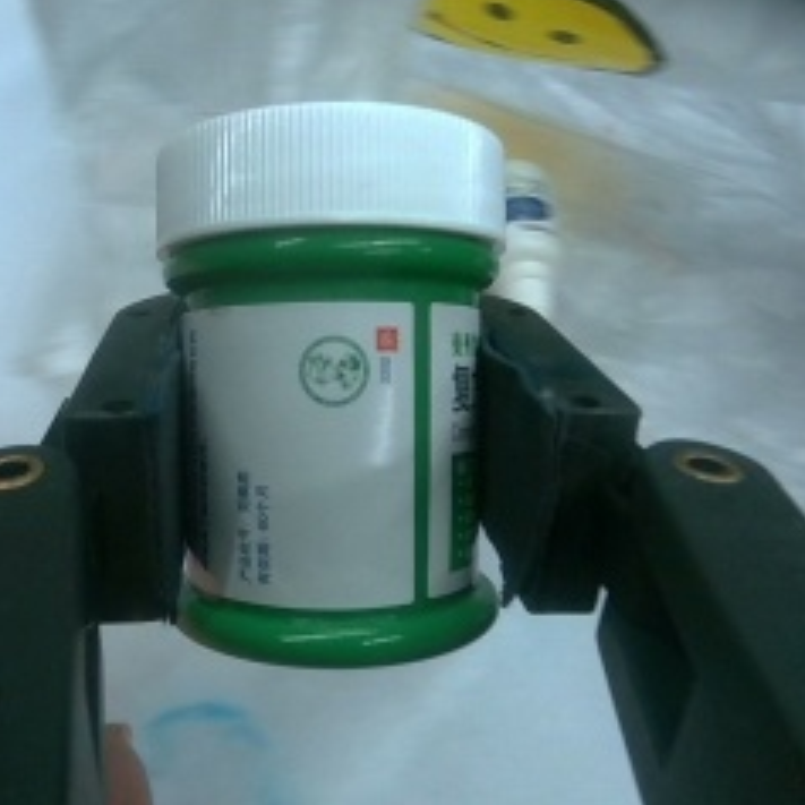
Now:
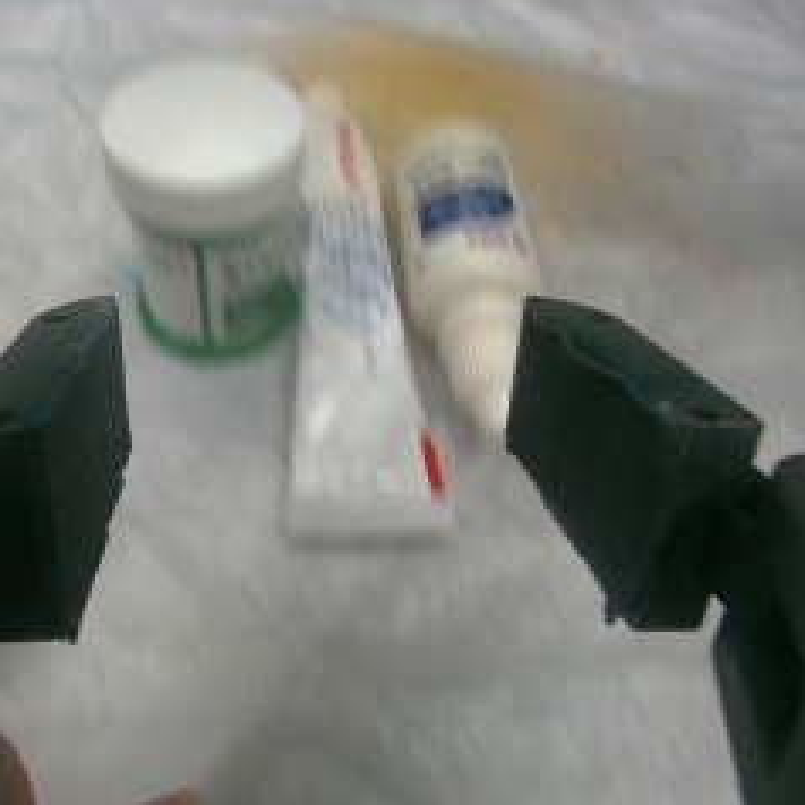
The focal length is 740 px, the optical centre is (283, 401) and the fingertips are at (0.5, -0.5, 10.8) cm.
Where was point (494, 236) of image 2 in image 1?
[538, 230]
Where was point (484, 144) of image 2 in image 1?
[532, 176]
